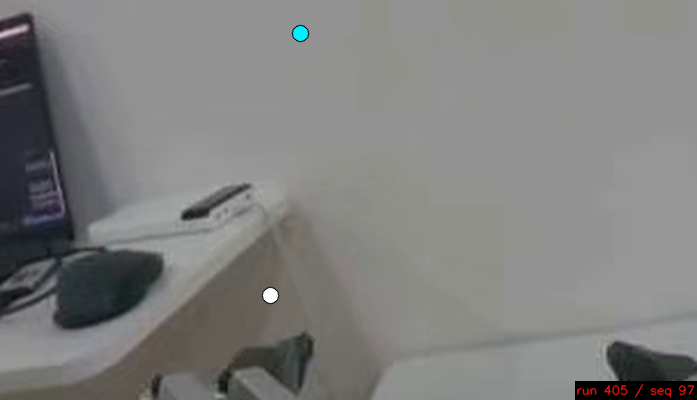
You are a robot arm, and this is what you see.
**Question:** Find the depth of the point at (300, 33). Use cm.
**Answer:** 76.8 centimeters.

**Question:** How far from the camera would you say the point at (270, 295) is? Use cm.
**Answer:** 86.1 centimeters.

